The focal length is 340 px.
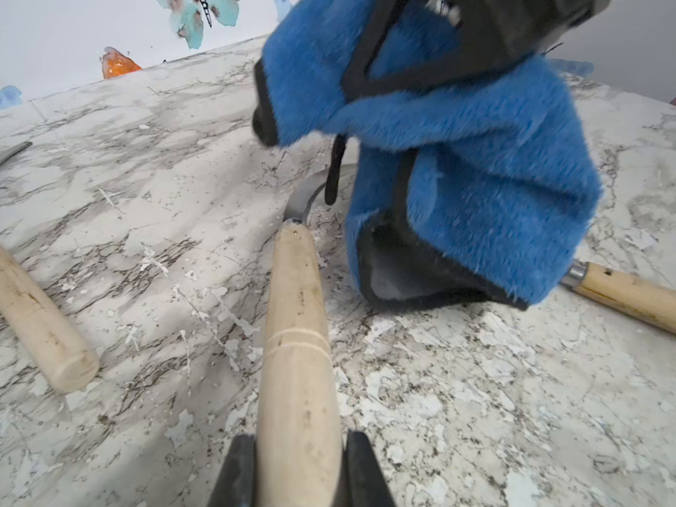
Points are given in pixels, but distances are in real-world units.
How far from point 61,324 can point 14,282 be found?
0.048 metres

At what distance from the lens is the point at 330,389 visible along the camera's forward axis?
0.096 metres

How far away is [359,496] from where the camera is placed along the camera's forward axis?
69 mm

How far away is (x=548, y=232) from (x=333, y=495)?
146 mm

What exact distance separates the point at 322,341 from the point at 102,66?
0.522 meters

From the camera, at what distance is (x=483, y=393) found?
202 mm

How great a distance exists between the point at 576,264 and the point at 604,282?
0.69 inches

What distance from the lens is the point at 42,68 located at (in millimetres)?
378

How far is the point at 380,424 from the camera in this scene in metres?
0.182

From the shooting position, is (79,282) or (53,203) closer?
(79,282)

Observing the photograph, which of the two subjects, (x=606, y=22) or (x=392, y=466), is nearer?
(x=392, y=466)

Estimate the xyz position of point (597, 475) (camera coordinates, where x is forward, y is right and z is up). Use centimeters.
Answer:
(18.3, 12.2, -10.0)

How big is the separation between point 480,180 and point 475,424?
0.382 feet

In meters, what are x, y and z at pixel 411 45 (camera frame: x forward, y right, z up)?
(0.161, 0.032, 0.087)

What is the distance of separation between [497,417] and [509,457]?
1.8cm

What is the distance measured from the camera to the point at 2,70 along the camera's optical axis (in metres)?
0.352

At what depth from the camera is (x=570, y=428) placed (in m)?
0.197

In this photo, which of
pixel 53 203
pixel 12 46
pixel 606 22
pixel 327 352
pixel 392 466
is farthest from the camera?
pixel 606 22

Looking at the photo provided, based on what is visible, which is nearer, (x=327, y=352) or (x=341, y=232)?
(x=327, y=352)

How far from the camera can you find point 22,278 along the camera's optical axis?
18.2 centimetres

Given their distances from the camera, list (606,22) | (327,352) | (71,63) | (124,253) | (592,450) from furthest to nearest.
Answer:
(606,22) > (71,63) > (124,253) > (592,450) > (327,352)

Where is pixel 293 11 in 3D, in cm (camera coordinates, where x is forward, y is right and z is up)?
(16.8, -2.3, 11.2)

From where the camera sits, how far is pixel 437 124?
147mm
